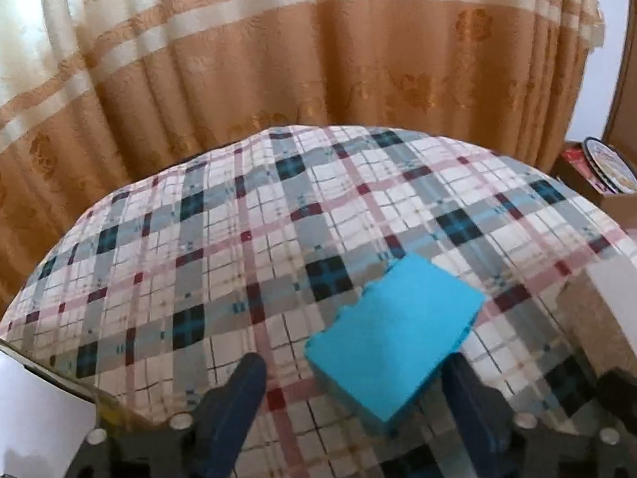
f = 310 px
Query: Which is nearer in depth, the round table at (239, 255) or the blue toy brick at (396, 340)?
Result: The blue toy brick is closer to the camera.
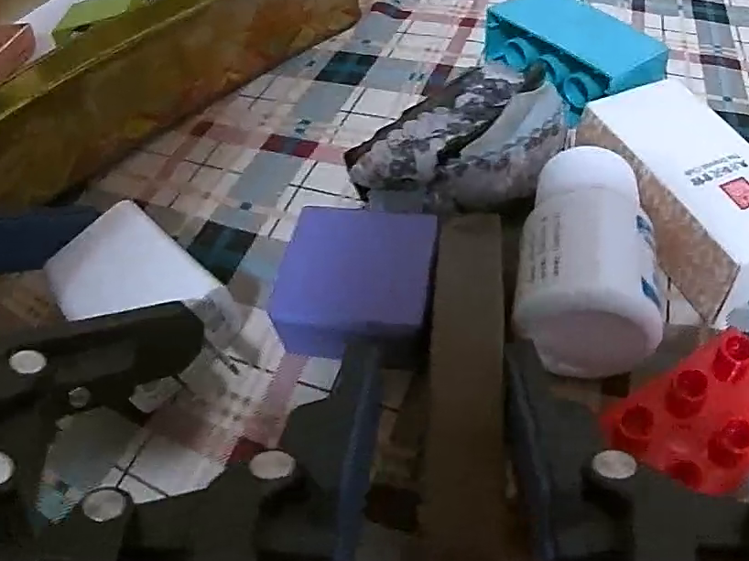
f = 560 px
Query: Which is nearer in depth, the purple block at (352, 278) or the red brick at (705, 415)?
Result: The red brick is closer to the camera.
